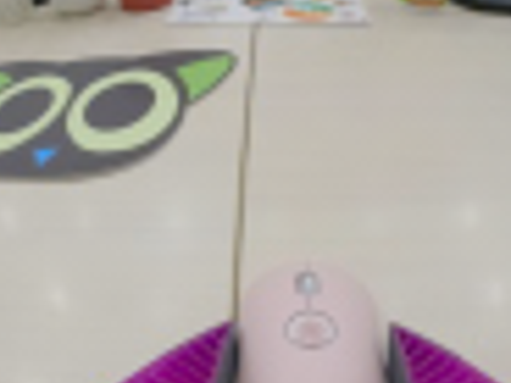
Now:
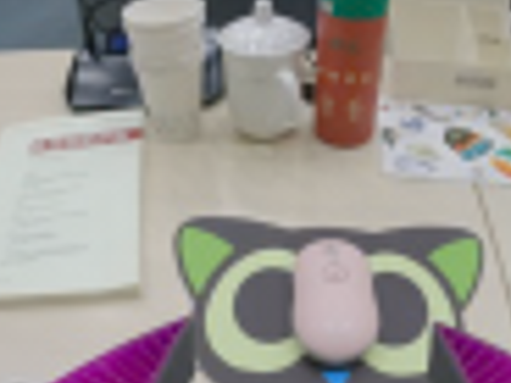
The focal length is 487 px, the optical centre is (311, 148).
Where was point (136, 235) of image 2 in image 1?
out of view
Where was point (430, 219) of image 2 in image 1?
[191, 46]
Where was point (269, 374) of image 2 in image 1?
out of view
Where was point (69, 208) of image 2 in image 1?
out of view
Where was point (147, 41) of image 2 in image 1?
out of view
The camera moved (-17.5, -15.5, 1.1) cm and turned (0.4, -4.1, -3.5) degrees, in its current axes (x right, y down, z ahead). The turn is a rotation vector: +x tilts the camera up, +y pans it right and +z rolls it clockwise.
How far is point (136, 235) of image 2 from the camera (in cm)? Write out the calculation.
In image 1: out of view, so can't triangulate
Depth: about 37.5 cm
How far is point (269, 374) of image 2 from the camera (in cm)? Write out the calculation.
In image 1: out of view, so can't triangulate
Depth: about 29.5 cm
